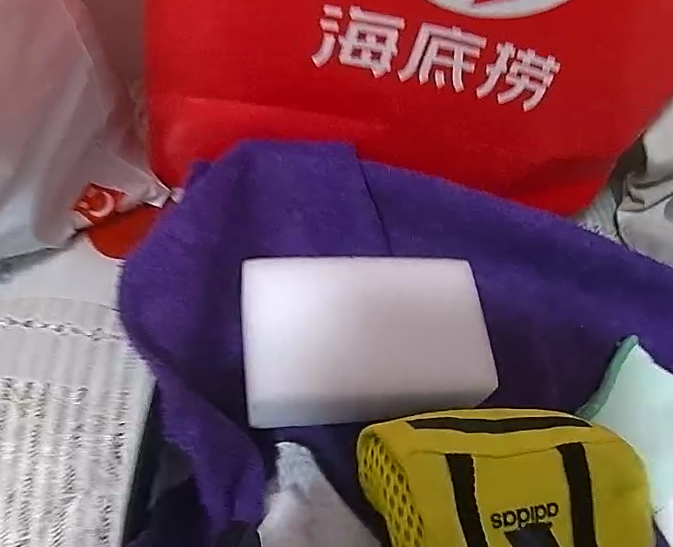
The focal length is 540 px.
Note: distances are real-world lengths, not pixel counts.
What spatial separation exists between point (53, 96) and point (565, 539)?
0.244m

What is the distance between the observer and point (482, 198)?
0.234 meters

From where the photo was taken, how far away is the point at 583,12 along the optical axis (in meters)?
0.176

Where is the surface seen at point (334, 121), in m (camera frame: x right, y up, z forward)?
(-0.002, 0.065, 0.224)

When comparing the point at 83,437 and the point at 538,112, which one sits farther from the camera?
the point at 538,112

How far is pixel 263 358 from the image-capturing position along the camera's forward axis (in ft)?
0.518

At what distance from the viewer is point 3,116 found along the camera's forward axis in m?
0.160

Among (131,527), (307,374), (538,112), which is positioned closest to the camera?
(131,527)

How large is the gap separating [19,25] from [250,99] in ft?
0.330

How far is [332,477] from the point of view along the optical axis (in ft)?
0.546

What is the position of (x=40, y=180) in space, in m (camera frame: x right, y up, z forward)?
(-0.117, 0.043, 0.190)

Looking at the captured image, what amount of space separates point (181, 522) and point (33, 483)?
0.064 metres

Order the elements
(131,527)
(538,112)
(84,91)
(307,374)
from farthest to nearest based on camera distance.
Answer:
(538,112)
(84,91)
(307,374)
(131,527)

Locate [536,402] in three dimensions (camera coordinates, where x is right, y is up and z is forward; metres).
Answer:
(0.085, -0.053, 0.211)

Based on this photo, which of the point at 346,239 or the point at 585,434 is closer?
the point at 585,434

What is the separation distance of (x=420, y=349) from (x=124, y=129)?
0.568 ft

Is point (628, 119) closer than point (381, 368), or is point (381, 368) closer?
point (381, 368)

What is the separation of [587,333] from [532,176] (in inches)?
3.21

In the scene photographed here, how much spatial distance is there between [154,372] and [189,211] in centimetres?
6.7

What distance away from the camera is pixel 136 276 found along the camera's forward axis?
169 mm

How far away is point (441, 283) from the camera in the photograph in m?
0.182

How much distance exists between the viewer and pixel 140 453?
138 millimetres

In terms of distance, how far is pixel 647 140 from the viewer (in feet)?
0.809
